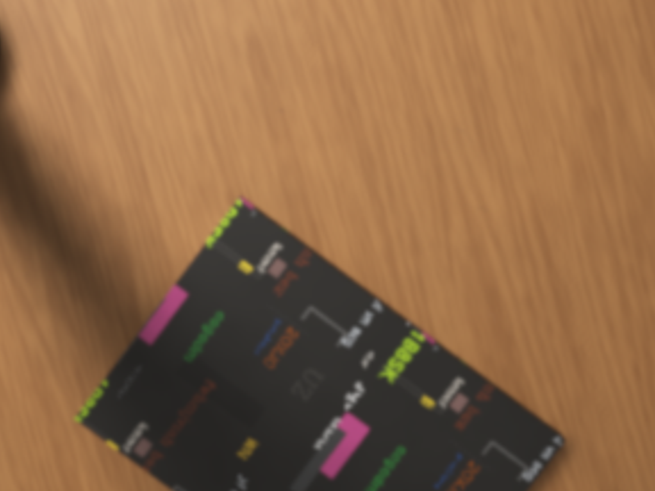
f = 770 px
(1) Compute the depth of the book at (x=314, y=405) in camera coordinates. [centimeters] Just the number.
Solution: 42.4
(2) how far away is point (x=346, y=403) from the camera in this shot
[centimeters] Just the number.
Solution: 42.4
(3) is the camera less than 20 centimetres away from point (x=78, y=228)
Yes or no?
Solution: No.
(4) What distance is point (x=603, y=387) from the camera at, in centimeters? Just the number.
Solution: 43.3
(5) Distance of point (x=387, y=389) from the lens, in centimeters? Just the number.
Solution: 42.3
